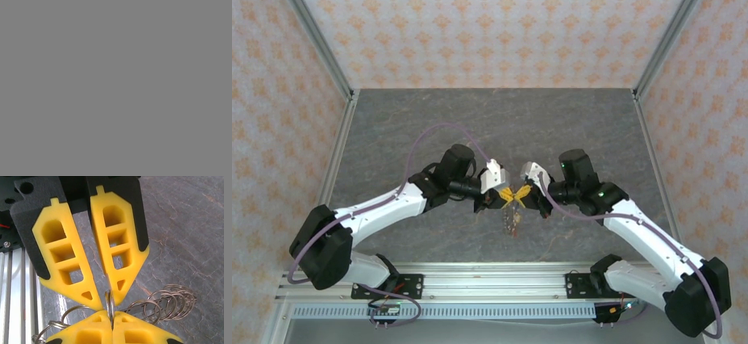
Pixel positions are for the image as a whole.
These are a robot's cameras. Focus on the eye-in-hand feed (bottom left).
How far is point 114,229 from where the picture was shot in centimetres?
9.1

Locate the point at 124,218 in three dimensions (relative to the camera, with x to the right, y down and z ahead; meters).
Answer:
(0.007, -0.023, 0.093)

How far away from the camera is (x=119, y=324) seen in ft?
0.246

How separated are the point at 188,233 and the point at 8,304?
36.7cm

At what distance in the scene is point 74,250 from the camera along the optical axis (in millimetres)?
89

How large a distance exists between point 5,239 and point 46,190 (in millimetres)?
376

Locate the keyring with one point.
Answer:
(169, 303)

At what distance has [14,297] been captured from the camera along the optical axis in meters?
0.321

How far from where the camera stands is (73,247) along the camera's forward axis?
3.49 inches

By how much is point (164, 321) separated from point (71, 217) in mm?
228

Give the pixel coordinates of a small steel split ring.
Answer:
(110, 303)

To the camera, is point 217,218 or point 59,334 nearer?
point 59,334

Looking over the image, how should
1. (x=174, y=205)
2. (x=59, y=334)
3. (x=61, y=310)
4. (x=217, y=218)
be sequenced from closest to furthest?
(x=59, y=334), (x=61, y=310), (x=217, y=218), (x=174, y=205)

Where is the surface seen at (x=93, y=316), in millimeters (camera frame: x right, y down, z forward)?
(-9, 27, 83)

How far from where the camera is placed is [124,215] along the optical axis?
0.300 ft

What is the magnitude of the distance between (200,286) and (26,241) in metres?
0.271

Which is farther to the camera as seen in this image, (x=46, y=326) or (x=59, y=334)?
(x=46, y=326)

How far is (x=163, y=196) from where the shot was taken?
396mm

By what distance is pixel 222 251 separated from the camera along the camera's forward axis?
30.1cm
